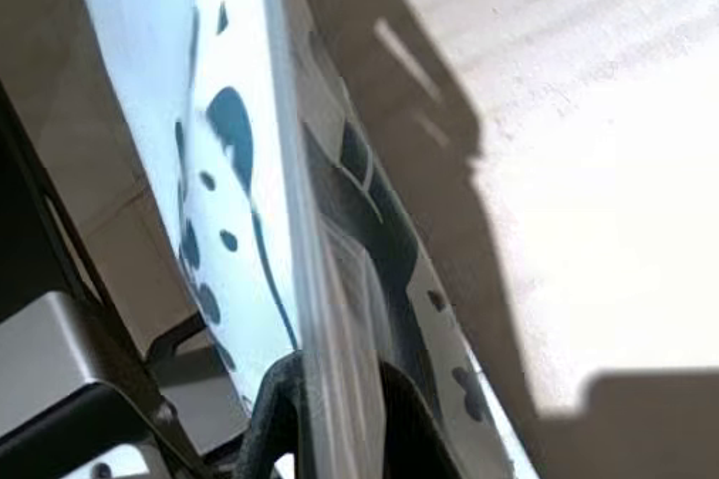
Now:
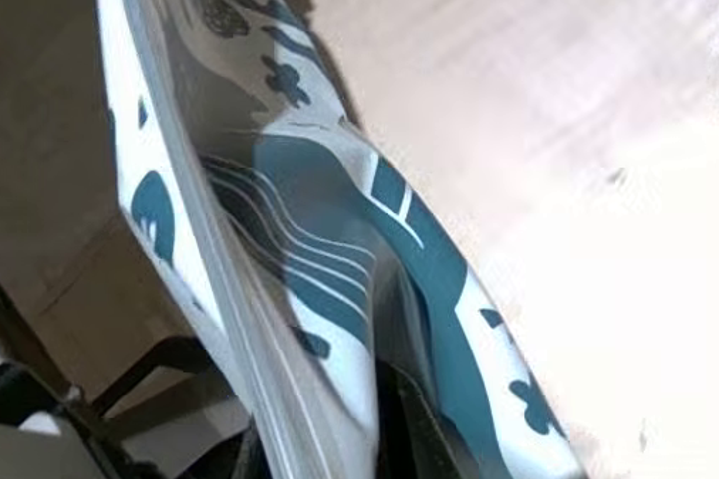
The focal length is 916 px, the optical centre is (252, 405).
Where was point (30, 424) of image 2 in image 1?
[116, 458]
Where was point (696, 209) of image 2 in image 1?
out of view
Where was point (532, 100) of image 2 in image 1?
out of view
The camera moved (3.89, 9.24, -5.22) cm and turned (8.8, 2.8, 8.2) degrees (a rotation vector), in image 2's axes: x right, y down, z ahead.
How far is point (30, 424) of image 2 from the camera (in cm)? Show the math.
Match in image 1: (116, 458)
Lens distortion: small
With the camera's turn undone = (116, 458) rotated by (-8.8, -2.8, -8.2) degrees = (86, 625)
Parallax in y = 625 - 424 = 201 px
Pixels from centre = 625 - 405 = 220 px
Depth = (focal length * move down - pixels from centre * move ahead) / parallax = (916 * 9.24 - 220 * (-5.22)) / 201 = (8463.84 - (-1148.4)) / 201 = 9612.24 / 201 = 47.8 cm
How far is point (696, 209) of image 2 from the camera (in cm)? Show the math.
Match in image 1: out of view, so can't triangulate
Depth: about 28.3 cm
